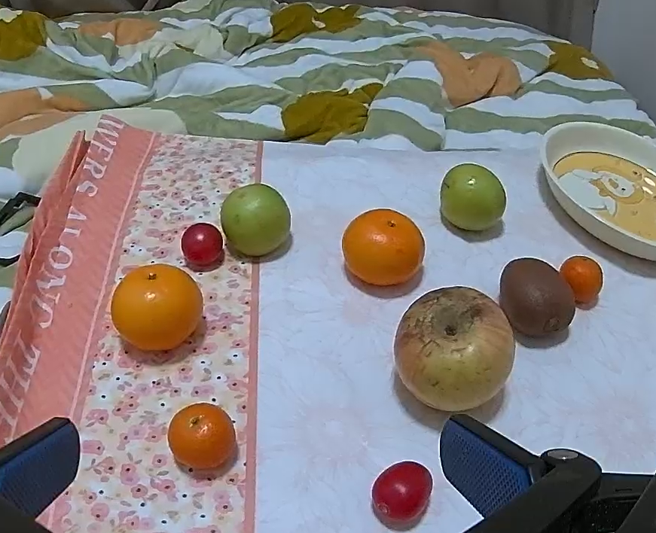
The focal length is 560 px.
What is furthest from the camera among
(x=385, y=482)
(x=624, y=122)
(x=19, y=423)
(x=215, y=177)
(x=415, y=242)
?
(x=624, y=122)

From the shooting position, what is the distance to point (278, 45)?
1.19m

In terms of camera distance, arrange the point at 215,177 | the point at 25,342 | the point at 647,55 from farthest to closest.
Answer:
the point at 647,55, the point at 215,177, the point at 25,342

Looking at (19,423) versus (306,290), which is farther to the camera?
(306,290)

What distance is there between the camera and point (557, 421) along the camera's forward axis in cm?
33.3

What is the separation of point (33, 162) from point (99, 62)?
1.106 ft

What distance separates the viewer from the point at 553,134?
0.53 metres

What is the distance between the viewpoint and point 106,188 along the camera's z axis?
1.599ft

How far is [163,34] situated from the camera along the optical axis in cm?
113.1

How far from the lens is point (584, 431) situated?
328 mm

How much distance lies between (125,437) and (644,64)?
1455 mm

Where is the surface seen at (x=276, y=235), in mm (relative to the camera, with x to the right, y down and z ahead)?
(-38, -23, 418)

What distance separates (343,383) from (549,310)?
0.485 ft

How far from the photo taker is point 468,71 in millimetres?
1061

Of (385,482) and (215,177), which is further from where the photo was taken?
(215,177)

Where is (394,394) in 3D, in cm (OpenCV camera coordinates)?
(4.2, 8.0, 34.5)

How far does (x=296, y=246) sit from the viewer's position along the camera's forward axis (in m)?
0.44

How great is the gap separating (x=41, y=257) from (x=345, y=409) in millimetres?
260

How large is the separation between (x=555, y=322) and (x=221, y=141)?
0.39 m

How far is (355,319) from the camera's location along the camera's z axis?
38.9 cm

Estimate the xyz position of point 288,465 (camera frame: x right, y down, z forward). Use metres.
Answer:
(-0.021, 0.113, 0.307)

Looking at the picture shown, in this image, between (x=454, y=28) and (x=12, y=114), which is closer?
(x=12, y=114)

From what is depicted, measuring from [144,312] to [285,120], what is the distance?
640 mm
